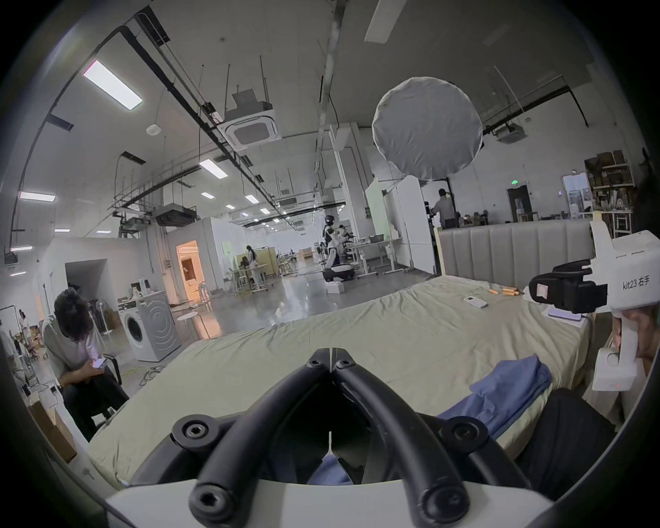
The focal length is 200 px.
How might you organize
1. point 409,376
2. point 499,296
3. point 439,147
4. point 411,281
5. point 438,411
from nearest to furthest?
point 438,411, point 409,376, point 499,296, point 439,147, point 411,281

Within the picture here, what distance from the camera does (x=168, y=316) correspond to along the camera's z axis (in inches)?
80.36

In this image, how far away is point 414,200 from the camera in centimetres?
302.0

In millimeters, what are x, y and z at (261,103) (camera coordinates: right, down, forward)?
(-1182, -2757, 2463)

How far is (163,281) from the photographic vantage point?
552.5 centimetres

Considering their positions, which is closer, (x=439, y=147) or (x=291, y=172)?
(x=439, y=147)

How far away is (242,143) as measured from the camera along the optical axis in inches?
121.79

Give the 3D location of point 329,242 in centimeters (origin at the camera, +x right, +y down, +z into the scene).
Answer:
(-2.7, -53.2, 457.2)

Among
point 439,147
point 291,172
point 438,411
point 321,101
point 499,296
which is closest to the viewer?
point 438,411

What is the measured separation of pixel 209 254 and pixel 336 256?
16.360 feet

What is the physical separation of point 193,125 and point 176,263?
199.36 inches

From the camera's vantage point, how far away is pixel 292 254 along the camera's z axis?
7.327 metres

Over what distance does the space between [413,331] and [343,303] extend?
221.6 centimetres

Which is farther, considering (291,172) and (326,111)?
(291,172)

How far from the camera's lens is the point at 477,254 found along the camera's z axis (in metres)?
0.994

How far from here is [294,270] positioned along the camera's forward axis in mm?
7409

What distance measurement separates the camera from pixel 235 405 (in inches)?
19.08

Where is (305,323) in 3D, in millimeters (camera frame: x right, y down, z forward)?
(-149, 356, 1152)

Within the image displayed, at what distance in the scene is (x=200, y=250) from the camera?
20.857ft

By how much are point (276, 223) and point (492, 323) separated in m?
7.738

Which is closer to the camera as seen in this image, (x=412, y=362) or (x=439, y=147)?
(x=412, y=362)

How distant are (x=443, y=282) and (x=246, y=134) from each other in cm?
381.5

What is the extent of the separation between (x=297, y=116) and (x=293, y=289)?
17.374 feet
